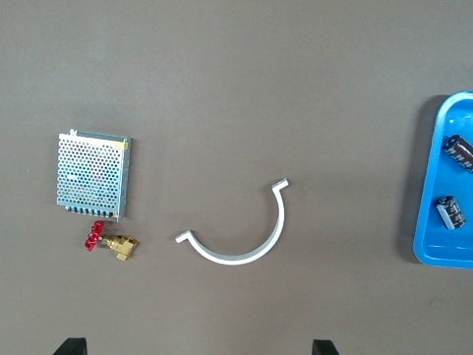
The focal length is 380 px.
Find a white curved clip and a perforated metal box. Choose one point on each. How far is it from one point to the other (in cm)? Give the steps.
White curved clip: pixel (256, 254), depth: about 61.0 cm
Perforated metal box: pixel (92, 182), depth: about 58.0 cm
Gap across the image: about 27.5 cm
Depth gap = 61.0 - 58.0 = 3.0 cm
Distance = sqrt(gap across the image^2 + depth gap^2) = sqrt(27.5^2 + 3.0^2) = 27.7 cm
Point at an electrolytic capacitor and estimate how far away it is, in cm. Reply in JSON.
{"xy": [457, 147], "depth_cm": 55.4}
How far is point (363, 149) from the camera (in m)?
0.59
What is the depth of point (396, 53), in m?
0.56
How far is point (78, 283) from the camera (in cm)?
65.7
